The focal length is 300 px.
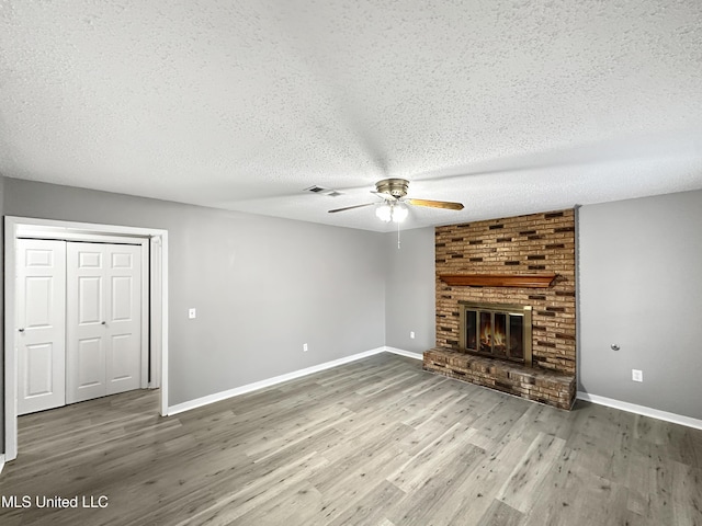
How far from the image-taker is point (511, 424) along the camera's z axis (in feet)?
10.3

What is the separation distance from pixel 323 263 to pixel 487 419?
3119 mm

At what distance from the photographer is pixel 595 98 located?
56.3 inches

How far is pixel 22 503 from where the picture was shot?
6.94 feet

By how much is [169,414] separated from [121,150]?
9.38 ft

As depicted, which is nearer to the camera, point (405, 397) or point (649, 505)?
point (649, 505)

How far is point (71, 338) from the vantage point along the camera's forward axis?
3.74 metres

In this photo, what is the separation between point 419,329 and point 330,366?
1.73m

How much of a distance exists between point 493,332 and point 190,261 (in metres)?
4.31

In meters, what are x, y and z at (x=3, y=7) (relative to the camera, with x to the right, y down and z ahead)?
(-1.05, -0.77, 0.91)

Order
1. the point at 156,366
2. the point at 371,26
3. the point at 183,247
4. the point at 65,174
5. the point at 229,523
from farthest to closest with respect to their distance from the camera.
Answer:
the point at 156,366
the point at 183,247
the point at 65,174
the point at 229,523
the point at 371,26

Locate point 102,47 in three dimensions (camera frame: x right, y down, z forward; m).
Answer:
(-0.91, -0.79, 1.10)

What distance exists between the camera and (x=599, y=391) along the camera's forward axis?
144 inches

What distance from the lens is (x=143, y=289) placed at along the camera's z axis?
4238 mm

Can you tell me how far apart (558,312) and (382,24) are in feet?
13.7

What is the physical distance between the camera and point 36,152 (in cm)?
209

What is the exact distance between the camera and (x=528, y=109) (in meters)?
1.53

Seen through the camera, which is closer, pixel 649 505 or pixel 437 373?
pixel 649 505

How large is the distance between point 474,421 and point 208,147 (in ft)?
11.7

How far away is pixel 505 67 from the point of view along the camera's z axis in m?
1.22

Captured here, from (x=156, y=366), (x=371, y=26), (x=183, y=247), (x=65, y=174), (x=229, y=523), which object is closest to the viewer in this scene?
(x=371, y=26)

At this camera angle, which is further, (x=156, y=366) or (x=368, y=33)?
(x=156, y=366)

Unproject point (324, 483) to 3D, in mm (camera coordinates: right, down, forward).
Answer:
(-205, 1685, 2301)
